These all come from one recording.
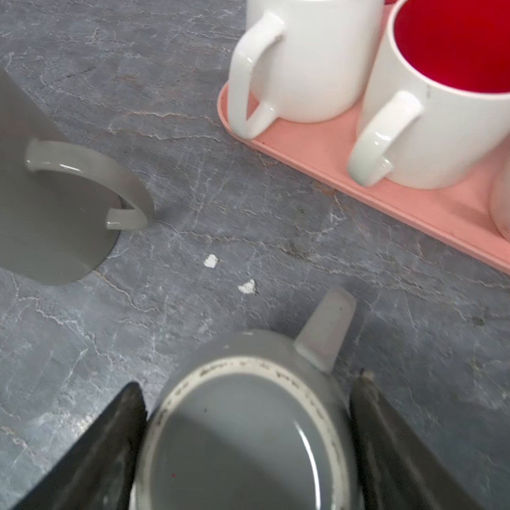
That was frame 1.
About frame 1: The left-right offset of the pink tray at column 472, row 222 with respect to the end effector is 0.15 m to the right.
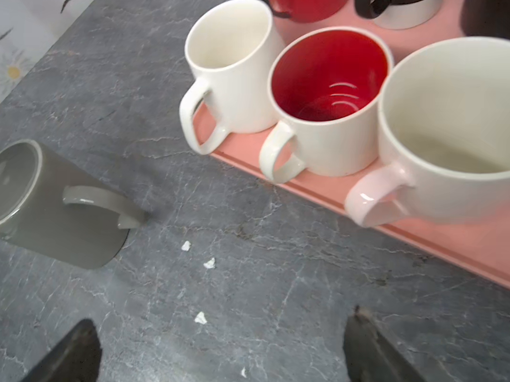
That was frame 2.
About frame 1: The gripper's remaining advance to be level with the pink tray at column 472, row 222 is 0.12 m.
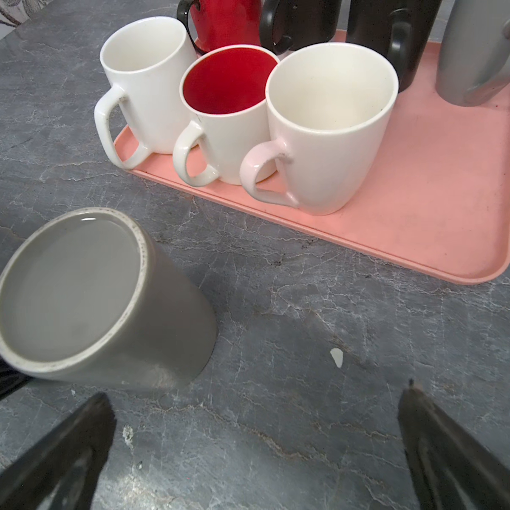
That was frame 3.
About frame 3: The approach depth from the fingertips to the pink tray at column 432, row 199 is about 0.18 m.
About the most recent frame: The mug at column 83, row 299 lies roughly 0.10 m from the fingertips.
